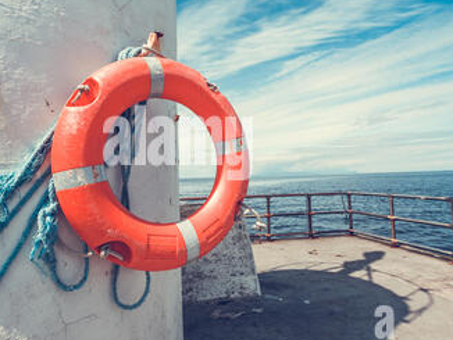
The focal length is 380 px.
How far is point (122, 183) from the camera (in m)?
1.46
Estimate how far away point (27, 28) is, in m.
1.28
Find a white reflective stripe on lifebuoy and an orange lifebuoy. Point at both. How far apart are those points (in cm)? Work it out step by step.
White reflective stripe on lifebuoy: at (79, 176), depth ≈ 124.6 cm
Orange lifebuoy: at (93, 182), depth ≈ 126.5 cm
Difference across the image ≈ 4.6 cm
Depth difference = 126.5 − 124.6 = 1.9 cm
Total distance = √(difference across the image² + depth difference²) = √(4.6² + 1.9²) = 5.0 cm
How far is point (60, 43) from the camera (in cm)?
134.7
